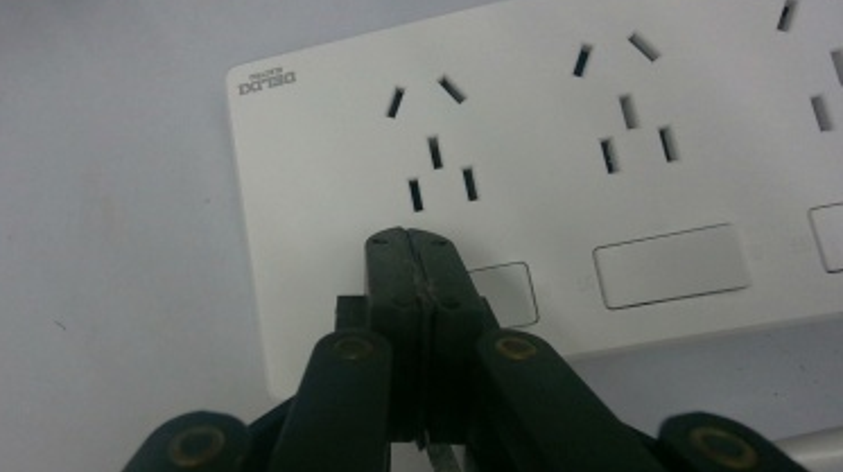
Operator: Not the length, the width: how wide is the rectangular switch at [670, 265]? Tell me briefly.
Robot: About 1.3 cm, judging by the image.
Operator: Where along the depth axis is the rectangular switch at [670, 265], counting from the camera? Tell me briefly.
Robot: Looks like 10.5 cm.
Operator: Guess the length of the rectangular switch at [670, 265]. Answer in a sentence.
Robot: I'd say 2.9 cm.
